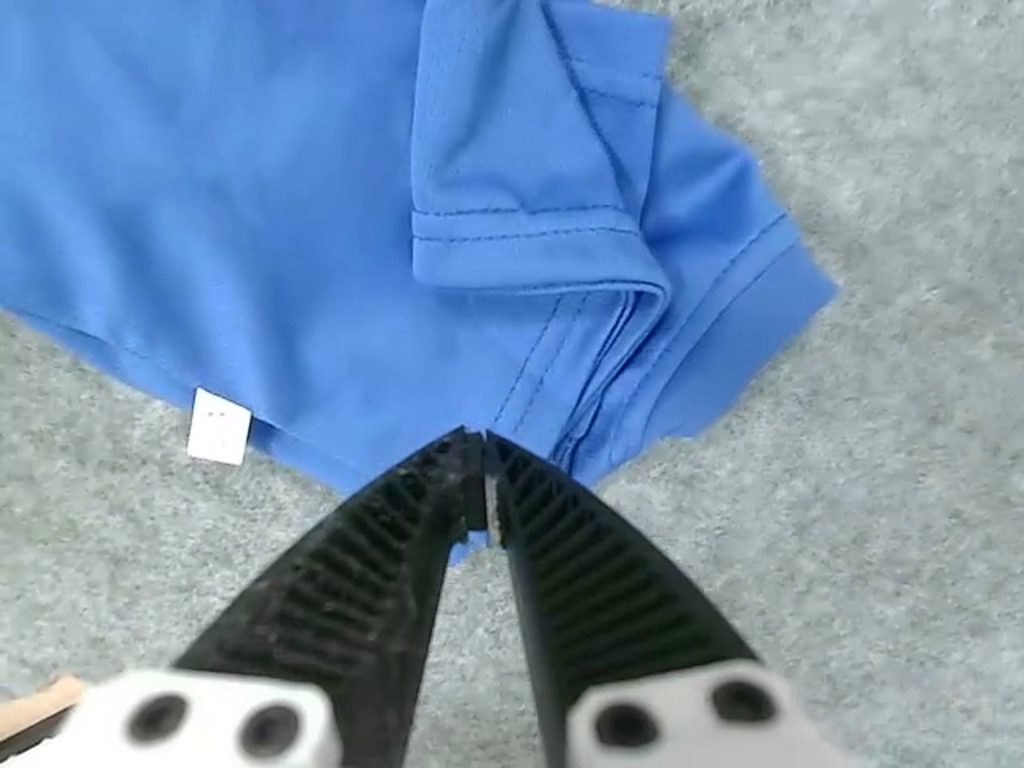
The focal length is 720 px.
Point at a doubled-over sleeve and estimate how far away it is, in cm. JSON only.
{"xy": [512, 178], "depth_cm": 17.9}
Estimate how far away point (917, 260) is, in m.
0.203
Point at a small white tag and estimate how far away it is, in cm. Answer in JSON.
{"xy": [218, 426], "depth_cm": 20.8}
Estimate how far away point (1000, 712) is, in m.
0.263
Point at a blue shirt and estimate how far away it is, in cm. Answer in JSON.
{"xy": [242, 210], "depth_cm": 19.0}
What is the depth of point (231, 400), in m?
0.203
